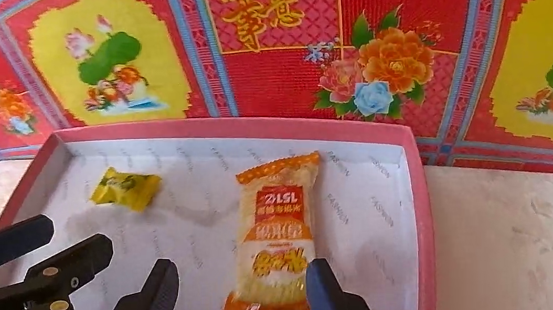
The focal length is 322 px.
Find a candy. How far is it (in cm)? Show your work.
Location: (125, 188)
Edge pixels: (122, 206), (128, 173)
Size in the image = sqrt((128 - 122)^2 + (206 - 173)^2) = 34 px
Actual size: about 2.2 cm
Depth = focal length * actual size / size in the image = 322 * 2.2 / 34 = 20.8 cm
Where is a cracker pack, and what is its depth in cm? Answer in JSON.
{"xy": [277, 236], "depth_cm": 15.5}
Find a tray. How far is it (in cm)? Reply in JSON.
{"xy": [423, 239], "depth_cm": 13.4}
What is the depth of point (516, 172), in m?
0.170
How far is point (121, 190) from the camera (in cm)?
20.3
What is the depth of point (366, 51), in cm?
14.6
